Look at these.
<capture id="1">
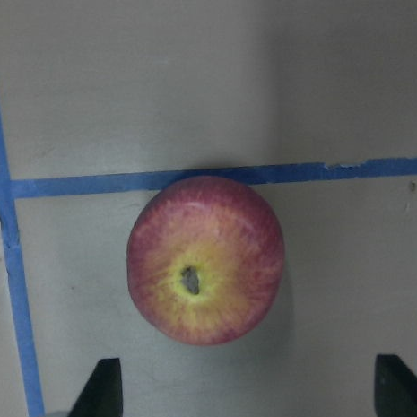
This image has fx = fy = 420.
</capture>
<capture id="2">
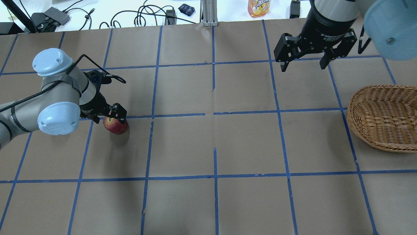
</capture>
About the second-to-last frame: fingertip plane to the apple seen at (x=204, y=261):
19 mm
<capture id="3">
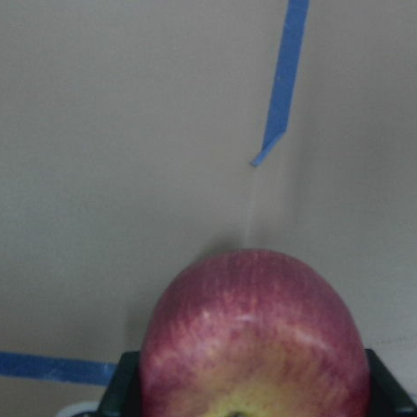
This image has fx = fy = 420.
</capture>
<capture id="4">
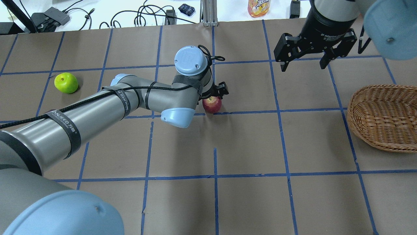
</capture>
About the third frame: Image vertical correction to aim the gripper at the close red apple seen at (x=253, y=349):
Up
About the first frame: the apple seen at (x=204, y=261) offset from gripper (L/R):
Left: 16 mm
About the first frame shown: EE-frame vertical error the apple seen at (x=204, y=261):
Up: 37 mm
